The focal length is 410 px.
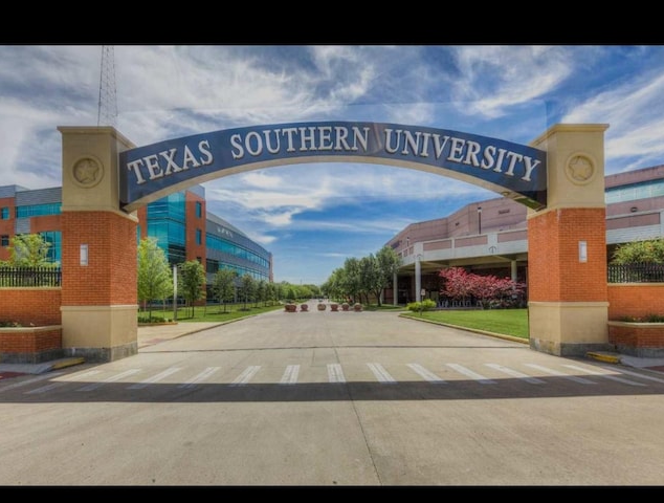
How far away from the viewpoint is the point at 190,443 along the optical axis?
517cm

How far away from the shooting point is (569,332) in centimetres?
1174

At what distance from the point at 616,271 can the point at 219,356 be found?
12632 mm

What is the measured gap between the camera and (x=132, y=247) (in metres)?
13.4

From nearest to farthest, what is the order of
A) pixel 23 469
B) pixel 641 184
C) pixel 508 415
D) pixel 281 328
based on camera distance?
1. pixel 23 469
2. pixel 508 415
3. pixel 281 328
4. pixel 641 184

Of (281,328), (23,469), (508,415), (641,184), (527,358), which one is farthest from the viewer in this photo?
(641,184)

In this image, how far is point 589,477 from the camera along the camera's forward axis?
4.16m

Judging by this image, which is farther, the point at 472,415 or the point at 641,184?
the point at 641,184

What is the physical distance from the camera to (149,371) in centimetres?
1029

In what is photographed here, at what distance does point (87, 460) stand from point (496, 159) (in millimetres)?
12250

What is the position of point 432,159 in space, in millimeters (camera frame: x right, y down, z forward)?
(3074, -2816, 12449)

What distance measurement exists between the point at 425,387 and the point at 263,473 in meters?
4.71

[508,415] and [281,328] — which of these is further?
[281,328]

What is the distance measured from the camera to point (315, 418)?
6164 mm

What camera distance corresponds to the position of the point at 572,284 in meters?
11.8

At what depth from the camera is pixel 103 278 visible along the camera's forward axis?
458 inches

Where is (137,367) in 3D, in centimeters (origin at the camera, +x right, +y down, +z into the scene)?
(-521, 310, 1087)

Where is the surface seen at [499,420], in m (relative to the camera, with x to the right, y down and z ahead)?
(2.46, 2.49, 5.98)

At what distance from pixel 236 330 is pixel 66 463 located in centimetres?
1913

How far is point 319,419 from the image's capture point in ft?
20.0

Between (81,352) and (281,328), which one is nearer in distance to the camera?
(81,352)

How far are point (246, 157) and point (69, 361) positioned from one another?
753 centimetres

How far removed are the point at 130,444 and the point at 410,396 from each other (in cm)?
460
